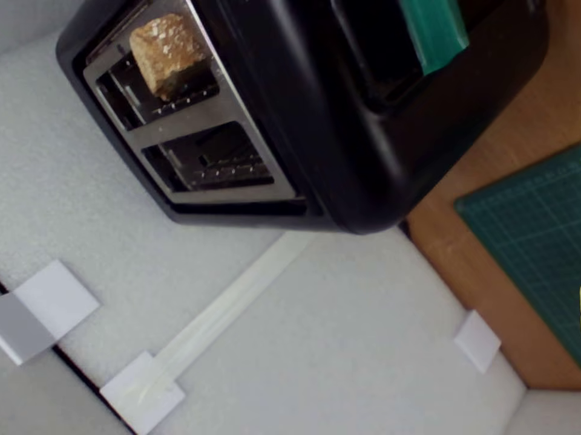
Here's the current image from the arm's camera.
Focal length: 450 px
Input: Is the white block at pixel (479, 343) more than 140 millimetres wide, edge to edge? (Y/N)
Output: N
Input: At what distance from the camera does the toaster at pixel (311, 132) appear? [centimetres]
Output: ~28 centimetres
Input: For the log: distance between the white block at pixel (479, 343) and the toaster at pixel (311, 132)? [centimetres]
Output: ~59 centimetres
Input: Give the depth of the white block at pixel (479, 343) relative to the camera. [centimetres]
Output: ~75 centimetres
